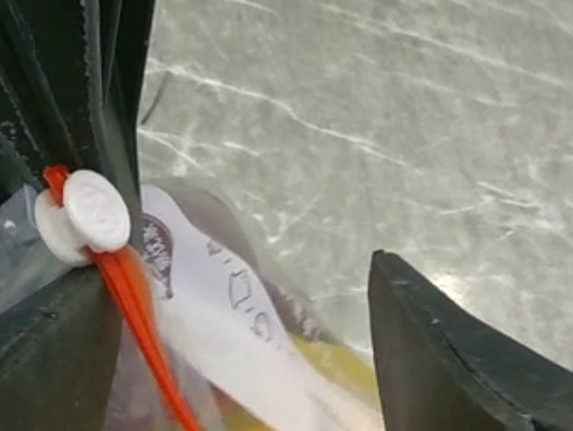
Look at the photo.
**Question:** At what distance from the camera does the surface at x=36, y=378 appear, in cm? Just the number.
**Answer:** 10

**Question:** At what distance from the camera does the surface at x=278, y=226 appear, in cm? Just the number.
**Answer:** 47

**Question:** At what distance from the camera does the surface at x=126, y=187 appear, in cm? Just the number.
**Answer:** 14

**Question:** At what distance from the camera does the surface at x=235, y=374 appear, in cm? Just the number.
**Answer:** 19

